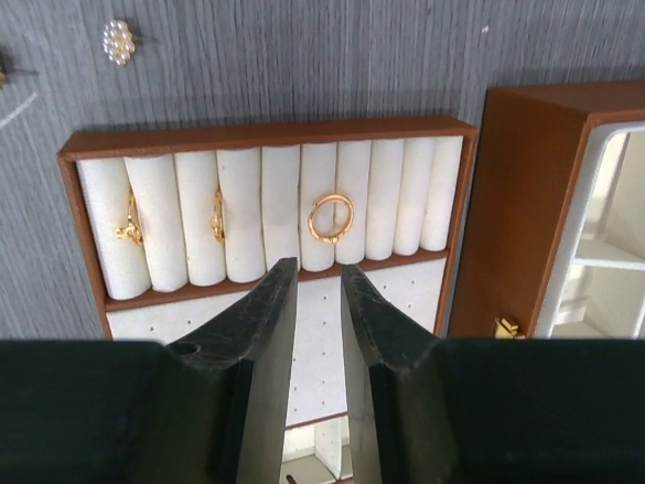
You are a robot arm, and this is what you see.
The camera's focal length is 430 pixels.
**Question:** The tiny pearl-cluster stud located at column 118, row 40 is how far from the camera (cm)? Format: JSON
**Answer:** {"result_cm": 13.9}

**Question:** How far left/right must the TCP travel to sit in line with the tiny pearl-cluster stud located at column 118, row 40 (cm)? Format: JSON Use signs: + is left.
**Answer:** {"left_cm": 6.4}

